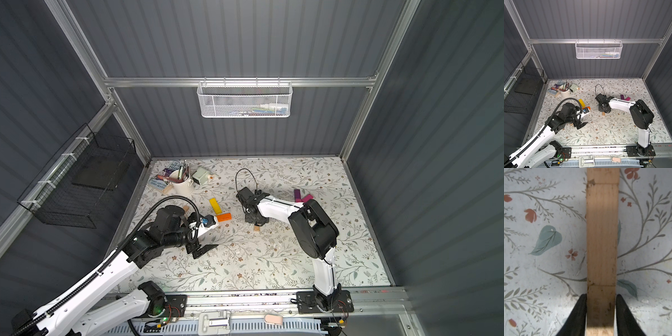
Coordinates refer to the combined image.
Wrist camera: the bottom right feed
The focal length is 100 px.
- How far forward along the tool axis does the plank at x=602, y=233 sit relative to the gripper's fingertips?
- 14 millimeters
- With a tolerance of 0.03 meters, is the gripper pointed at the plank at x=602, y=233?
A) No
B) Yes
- A) No
